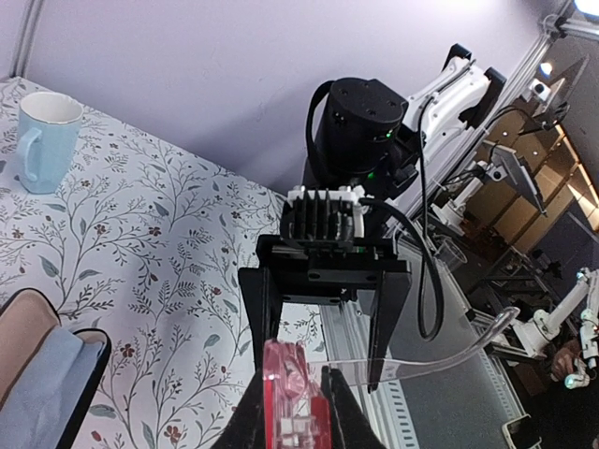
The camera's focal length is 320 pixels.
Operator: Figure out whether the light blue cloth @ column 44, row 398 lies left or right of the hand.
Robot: Left.
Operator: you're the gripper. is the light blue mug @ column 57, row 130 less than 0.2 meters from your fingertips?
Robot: No.
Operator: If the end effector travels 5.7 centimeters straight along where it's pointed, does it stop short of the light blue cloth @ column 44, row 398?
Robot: No.
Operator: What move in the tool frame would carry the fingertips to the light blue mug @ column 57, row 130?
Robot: 0.258 meters left; 0.059 meters up; 0.219 meters forward.
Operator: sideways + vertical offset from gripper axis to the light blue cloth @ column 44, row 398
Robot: 0.188 meters left; 0.101 meters down.
